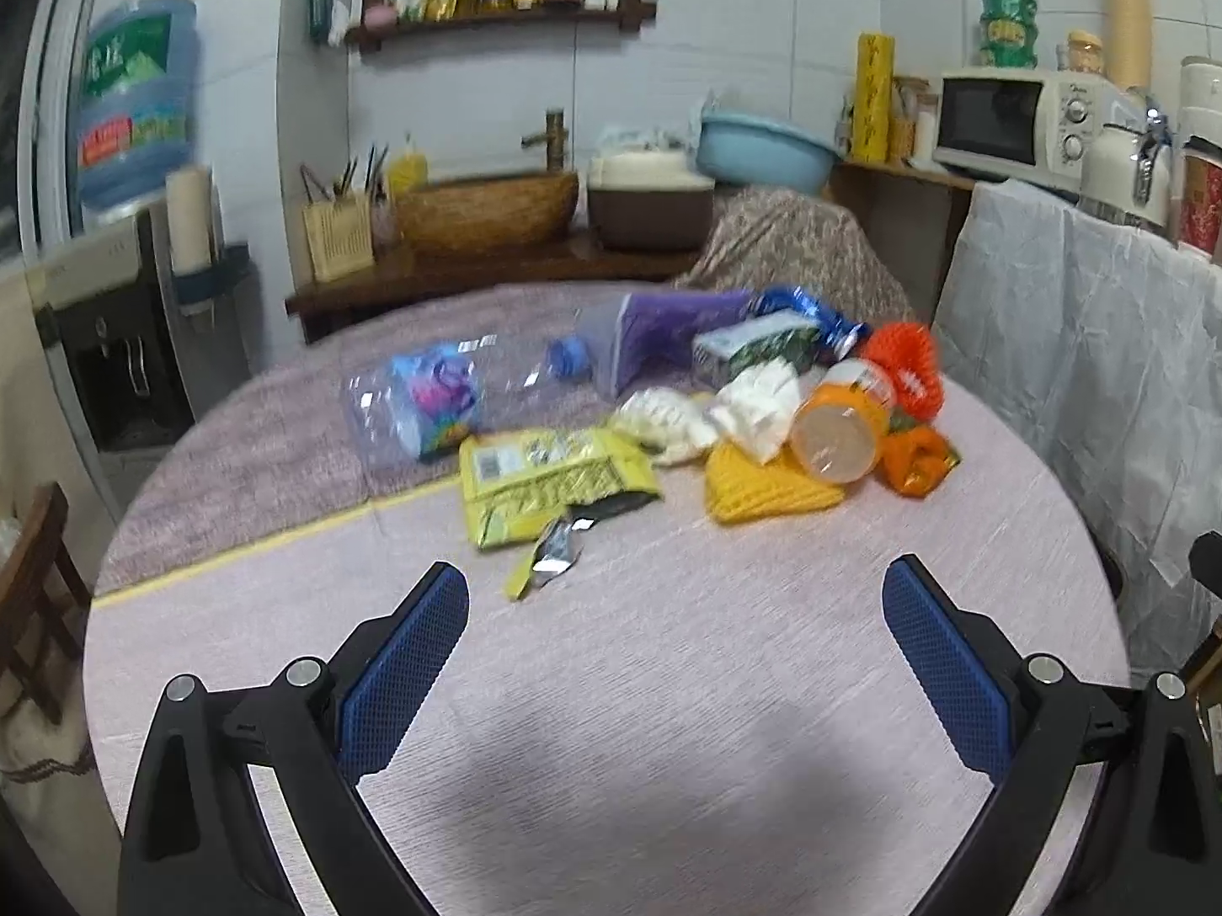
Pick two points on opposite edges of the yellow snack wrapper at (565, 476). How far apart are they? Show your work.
Real size ≈ 12.0 cm
Edges: (463, 495), (650, 462)
Size in pixels = sqrt((650 - 463)^2 + (495 - 462)^2) = 190 px
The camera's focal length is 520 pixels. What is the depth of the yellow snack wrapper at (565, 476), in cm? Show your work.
Distance = focal length * real size / size in pixels = 520 * 12.0 / 190 = 32.8 cm
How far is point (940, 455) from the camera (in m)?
0.33
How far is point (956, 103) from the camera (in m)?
0.89
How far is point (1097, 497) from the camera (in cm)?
55.4
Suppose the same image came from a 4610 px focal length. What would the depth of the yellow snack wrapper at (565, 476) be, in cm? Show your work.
Distance = focal length * real size / size in pixels = 4610 * 12.0 / 190 = 291.2 cm
